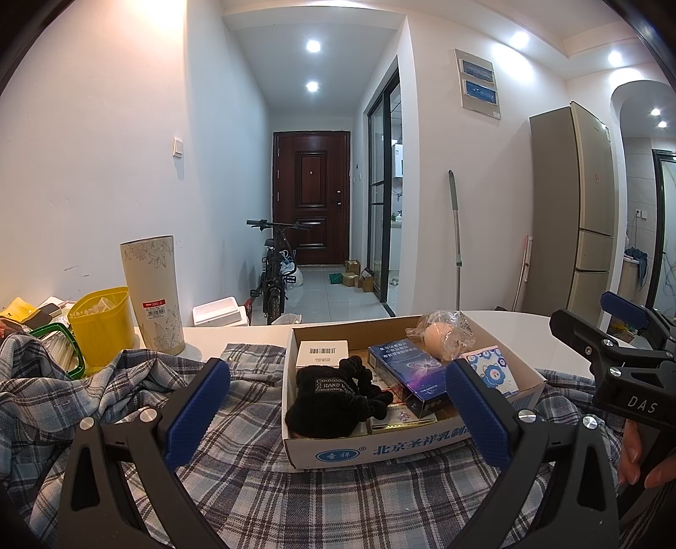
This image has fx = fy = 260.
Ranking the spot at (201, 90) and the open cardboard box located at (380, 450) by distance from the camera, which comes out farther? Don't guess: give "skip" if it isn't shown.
The spot at (201, 90), I'd say.
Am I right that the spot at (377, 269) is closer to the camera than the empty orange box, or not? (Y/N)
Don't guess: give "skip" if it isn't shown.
skip
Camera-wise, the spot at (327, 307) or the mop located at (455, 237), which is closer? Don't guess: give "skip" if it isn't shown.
The closer one is the mop located at (455, 237).
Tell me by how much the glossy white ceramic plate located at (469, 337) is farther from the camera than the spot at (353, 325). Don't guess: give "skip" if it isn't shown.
skip
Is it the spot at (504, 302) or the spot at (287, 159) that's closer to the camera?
The spot at (504, 302) is closer to the camera.
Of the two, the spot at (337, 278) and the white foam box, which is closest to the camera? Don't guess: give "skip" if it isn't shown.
The white foam box is closer to the camera.
